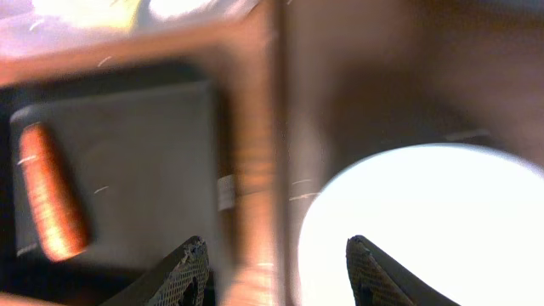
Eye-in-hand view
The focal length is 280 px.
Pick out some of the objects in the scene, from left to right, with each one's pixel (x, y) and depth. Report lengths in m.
1. orange cylindrical object: [63, 234]; 0.241 m
2. black tray: [137, 145]; 0.239 m

